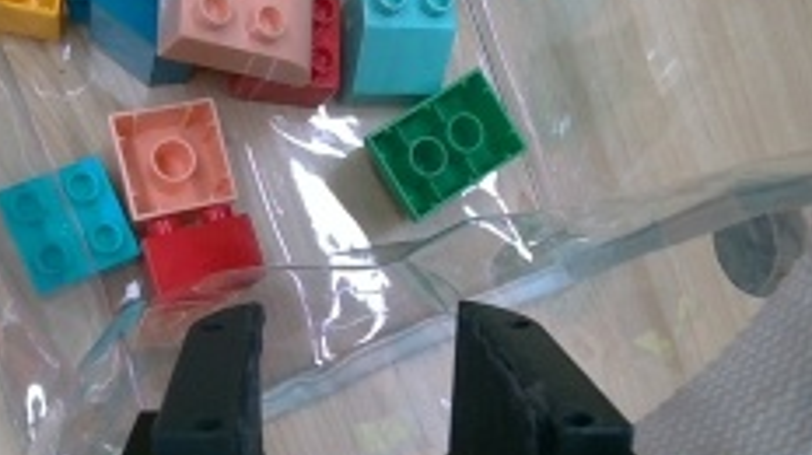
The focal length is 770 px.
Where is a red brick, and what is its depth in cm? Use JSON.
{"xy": [201, 260], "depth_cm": 22.1}
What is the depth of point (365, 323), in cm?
25.8
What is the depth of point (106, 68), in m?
0.241
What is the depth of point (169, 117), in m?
0.224
